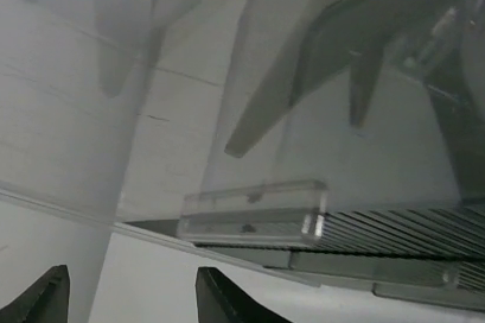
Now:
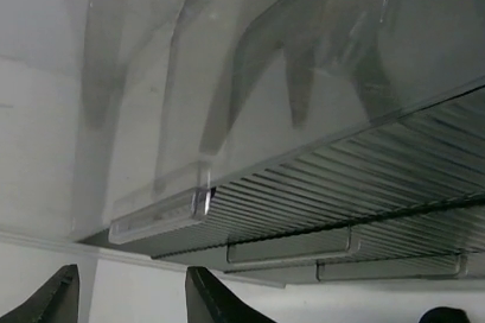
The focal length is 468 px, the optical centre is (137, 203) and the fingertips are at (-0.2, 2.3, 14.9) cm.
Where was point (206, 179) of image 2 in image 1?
[320, 202]
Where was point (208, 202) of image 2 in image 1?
[320, 225]
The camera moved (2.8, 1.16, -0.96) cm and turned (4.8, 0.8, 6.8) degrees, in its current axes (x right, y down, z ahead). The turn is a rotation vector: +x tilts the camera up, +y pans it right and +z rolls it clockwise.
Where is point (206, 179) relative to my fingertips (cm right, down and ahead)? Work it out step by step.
In image 1: (320, 202)
Lens distortion: small
With the camera's turn undone = (320, 202) rotated by (-4.8, -0.8, -6.8) degrees = (314, 220)
Shift in x = 314 − 206 = 108 px
Pixels from centre = 314 − 137 = 177 px
Depth = (focal length × move right − pixels from centre × move ahead) / shift = (468 × 2.8 − 177 × (-0.96)) / 108 = (1310.4 − (-169.92)) / 108 = 1480.32 / 108 = 13.7 cm
Right of the camera = (x − centre x) × depth / focal length = (206 − 137) × 13.7 / 468 = 2.0 cm
Down from the camera = (y − centre y) × depth / focal length = (179 − 203) × 13.7 / 468 = -0.7 cm
Offset = (right, down, depth) − fingertips = (2.0, -0.7, 13.7) − (-0.2, 2.3, 14.9) = (2.2, -3.0, -1.2) cm
If I closed now, would that point be between the fingertips? no
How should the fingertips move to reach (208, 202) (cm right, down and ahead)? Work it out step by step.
In image 1: (320, 225)
Lens distortion: small
With the camera's turn undone = (320, 225) rotated by (-4.8, -0.8, -6.8) degrees = (317, 243)
Shift in x = 317 − 208 = 109 px
Pixels from centre = 317 − 137 = 180 px
Depth = (focal length × move right − pixels from centre × move ahead) / shift = (468 × 2.8 − 180 × (-0.96)) / 109 = (1310.4 − (-172.8)) / 109 = 1483.2 / 109 = 13.6 cm
Right of the camera = (x − centre x) × depth / focal length = (208 − 137) × 13.6 / 468 = 2.1 cm
Down from the camera = (y − centre y) × depth / focal length = (202 − 203) × 13.6 / 468 = 0.0 cm
Offset = (right, down, depth) − fingertips = (2.1, 0.0, 13.6) − (-0.2, 2.3, 14.9) = (2.3, -2.3, -1.3) cm
If I closed now, would that point be between the fingertips? no
